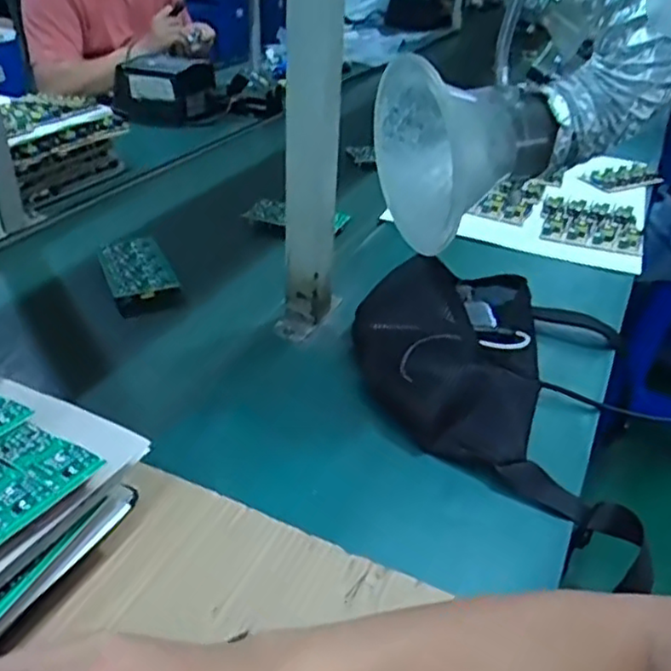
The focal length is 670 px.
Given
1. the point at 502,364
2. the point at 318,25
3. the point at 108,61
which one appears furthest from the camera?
the point at 108,61

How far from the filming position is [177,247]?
33.32 inches

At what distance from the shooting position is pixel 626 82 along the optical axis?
22.33 inches

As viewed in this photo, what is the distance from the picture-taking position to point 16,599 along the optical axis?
15.36 inches

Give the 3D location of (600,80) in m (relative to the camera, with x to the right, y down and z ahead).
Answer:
(0.231, -0.222, 0.583)

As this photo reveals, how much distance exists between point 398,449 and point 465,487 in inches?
2.56

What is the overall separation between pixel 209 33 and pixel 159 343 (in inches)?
45.65

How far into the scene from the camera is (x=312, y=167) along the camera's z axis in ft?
2.079

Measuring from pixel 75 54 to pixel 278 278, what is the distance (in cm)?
112.3

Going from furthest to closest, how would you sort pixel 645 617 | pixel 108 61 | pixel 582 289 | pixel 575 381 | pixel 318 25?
1. pixel 108 61
2. pixel 582 289
3. pixel 575 381
4. pixel 318 25
5. pixel 645 617

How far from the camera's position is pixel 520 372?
0.646m

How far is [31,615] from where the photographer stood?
1.399 ft

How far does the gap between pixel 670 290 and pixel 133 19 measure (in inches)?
54.76

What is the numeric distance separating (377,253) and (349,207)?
1.320 feet

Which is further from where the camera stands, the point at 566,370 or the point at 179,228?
the point at 179,228

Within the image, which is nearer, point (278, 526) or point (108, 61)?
point (278, 526)

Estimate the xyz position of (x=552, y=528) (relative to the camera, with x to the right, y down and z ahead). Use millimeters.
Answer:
(170, 151, 527)

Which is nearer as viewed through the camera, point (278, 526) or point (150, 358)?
point (278, 526)

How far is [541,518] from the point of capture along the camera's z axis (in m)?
0.531

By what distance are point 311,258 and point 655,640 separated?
1.476 feet

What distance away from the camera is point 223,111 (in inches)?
52.01

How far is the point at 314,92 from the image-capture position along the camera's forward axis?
0.588 m

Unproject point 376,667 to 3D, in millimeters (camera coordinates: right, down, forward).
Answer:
(22, 179, 362)
